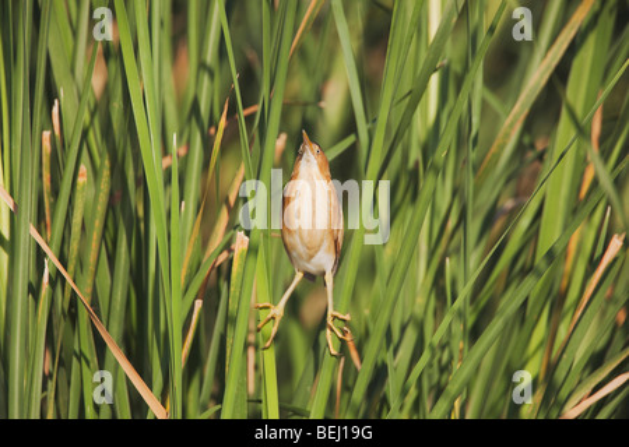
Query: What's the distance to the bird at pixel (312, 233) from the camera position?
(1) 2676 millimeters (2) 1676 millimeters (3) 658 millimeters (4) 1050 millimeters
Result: 4
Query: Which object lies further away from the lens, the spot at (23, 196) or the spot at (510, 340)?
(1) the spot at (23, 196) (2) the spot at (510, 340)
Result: 2
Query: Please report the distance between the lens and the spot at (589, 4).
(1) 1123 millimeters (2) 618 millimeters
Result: 1
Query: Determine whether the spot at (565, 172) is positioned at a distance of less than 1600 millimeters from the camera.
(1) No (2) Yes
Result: 2
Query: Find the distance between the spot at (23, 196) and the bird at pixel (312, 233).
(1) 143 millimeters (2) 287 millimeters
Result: 2
